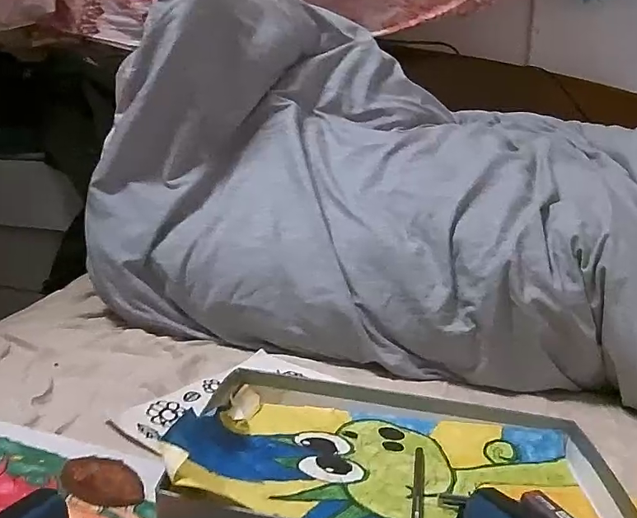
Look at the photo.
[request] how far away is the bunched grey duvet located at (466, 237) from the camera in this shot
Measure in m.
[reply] About 0.753 metres from the camera.
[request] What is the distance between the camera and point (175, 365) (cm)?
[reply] I'd say 67.1 centimetres.
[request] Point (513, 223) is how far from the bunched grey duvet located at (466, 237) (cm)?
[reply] Approximately 6.5 centimetres.
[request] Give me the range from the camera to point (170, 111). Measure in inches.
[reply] I'd estimate 33.6 inches.
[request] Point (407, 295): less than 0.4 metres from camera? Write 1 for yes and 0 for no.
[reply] 0
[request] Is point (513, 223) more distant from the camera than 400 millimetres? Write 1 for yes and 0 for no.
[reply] 1
